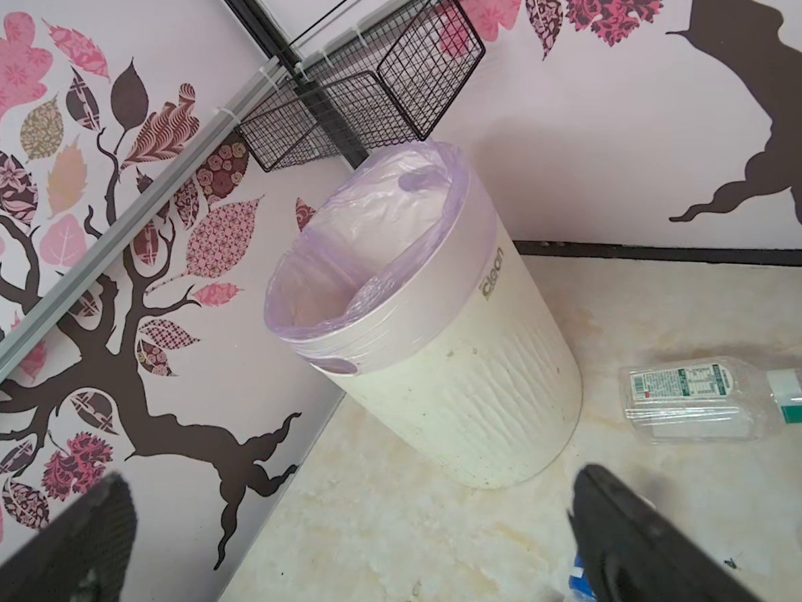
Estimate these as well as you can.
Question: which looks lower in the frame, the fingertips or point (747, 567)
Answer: point (747, 567)

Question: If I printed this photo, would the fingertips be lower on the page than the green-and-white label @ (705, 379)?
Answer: yes

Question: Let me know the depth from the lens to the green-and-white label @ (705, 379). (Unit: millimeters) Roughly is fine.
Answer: 402 mm

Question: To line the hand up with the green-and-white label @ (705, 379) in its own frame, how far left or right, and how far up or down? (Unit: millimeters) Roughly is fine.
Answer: 318 mm right / 202 mm down

